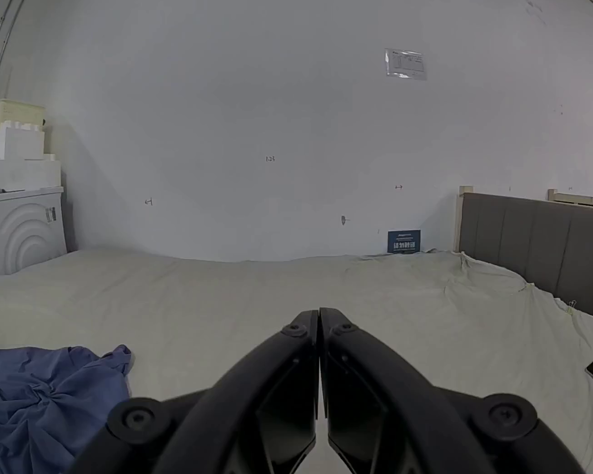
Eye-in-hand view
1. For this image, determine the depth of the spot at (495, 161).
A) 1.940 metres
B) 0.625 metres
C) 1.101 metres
C)
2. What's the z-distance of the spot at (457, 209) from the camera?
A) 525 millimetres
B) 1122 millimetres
B)
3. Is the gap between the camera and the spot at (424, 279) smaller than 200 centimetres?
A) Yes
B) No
A)
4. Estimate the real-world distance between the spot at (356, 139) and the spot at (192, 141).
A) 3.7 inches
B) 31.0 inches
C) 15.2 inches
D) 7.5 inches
B)
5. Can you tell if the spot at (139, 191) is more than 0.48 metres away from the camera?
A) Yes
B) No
A)
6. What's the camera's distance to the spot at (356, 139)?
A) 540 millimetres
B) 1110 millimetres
B)
